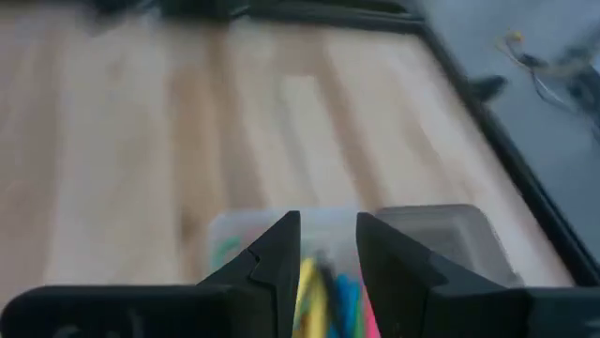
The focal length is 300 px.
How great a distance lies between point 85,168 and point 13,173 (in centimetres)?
4.8

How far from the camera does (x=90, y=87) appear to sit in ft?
0.965

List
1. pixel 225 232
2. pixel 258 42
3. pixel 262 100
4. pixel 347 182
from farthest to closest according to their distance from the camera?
pixel 258 42
pixel 262 100
pixel 347 182
pixel 225 232

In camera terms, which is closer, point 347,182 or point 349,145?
point 347,182

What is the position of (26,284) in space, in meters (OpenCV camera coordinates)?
(-0.186, 0.077, 0.204)

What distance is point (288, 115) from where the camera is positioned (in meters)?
0.345

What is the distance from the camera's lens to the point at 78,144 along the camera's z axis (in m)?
0.263

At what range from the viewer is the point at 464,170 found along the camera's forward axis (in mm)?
381

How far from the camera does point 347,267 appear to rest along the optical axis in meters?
0.249

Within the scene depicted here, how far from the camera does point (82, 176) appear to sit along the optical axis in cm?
25.0

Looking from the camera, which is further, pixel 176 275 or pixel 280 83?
pixel 280 83

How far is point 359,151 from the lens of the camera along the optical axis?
0.348 m

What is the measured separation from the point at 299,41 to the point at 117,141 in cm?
26.6

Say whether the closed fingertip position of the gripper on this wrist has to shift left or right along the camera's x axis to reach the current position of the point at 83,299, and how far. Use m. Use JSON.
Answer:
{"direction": "left", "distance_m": 0.036}

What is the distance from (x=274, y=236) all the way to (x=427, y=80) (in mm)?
452

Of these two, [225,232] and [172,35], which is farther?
[172,35]

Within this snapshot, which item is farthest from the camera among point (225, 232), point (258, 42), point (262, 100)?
point (258, 42)

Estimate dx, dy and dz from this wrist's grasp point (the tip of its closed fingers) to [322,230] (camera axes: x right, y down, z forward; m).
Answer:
(0.008, 0.034, 0.160)

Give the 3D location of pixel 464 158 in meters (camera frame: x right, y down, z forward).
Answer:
(0.211, -0.017, 0.393)

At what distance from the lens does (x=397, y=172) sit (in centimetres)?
34.8

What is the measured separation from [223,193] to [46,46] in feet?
0.780

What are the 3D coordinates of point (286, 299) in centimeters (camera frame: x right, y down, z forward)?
(-0.4, 3.0, 7.2)

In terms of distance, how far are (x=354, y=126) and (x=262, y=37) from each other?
0.173 m

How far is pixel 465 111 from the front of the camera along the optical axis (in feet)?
1.463

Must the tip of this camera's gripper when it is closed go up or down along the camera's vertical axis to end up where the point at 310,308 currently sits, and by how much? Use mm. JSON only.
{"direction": "down", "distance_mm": 83}

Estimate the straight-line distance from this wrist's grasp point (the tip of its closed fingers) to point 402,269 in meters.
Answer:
0.043

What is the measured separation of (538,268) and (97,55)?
0.528 m
